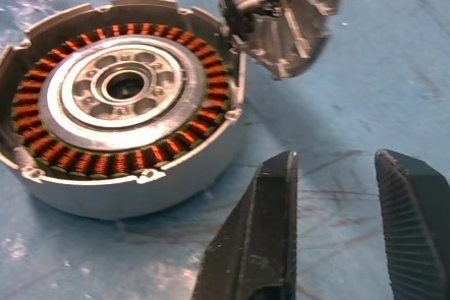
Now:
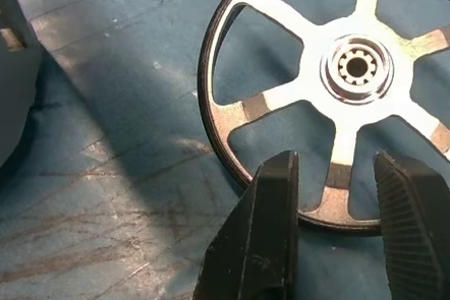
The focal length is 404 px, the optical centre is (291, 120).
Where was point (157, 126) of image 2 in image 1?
[315, 138]
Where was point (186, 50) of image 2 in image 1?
[326, 90]
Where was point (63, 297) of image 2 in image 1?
hidden
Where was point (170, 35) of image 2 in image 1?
[314, 81]
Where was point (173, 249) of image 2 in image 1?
[338, 214]
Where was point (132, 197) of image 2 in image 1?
[307, 181]
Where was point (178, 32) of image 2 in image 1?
[319, 79]
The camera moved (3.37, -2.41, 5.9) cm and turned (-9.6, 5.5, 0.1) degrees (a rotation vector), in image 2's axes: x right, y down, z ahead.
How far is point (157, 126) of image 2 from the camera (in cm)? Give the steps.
Same point in image 1: (315, 138)
Lens distortion: small
Without the rotation = (315, 138) rotated by (9.6, -5.5, -0.1) degrees = (276, 70)
Shift in x = 276 − 157 = 119 px
Pixels from centre = 276 − 291 = -15 px
Depth = (focal length × move right − pixels from centre × move ahead) / shift = (404 × 3.37 − (-15) × 5.9) / 119 = (1361.48 − (-88.5)) / 119 = 1449.98 / 119 = 12.2 cm
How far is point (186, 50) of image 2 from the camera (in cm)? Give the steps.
Same point in image 1: (326, 90)
Lens distortion: small
Without the rotation = (326, 90) rotated by (9.6, -5.5, -0.1) degrees = (287, 21)
Shift in x = 287 − 186 = 101 px
Pixels from centre = 287 − 291 = -4 px
Depth = (focal length × move right − pixels from centre × move ahead) / shift = (404 × 3.37 − (-4) × 5.9) / 101 = (1361.48 − (-23.6)) / 101 = 1385.08 / 101 = 13.7 cm
